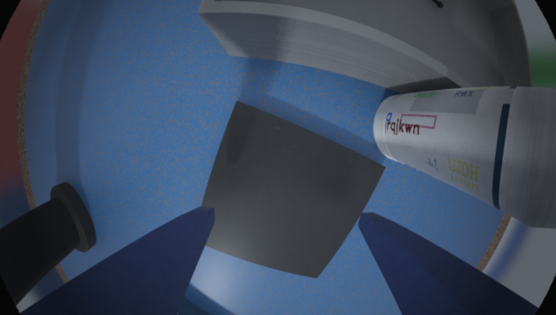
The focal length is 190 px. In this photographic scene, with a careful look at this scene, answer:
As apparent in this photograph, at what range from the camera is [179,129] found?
4.41 inches

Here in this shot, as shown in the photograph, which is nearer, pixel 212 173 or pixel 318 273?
pixel 212 173

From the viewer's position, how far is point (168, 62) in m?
0.10

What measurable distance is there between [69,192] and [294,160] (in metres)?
0.24

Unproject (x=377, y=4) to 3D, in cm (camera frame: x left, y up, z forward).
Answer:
(-7.4, 11.3, 9.2)

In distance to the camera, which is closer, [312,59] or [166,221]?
[312,59]

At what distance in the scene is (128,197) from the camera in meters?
0.12

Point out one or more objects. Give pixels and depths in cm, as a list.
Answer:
- tile (284, 193): 11.6 cm
- bottle (463, 144): 4.3 cm

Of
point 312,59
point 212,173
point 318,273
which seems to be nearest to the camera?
point 312,59

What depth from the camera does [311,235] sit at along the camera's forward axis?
0.12 meters

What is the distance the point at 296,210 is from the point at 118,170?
14.8cm

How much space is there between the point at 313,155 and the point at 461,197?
0.607 ft

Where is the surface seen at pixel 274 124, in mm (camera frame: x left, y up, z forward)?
(2, 19, 107)

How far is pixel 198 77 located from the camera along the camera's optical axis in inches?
4.14

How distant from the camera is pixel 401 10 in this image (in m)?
0.09

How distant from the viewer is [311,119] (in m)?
0.11

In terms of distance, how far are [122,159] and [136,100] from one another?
50 millimetres

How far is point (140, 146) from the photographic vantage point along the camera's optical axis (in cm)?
11.4
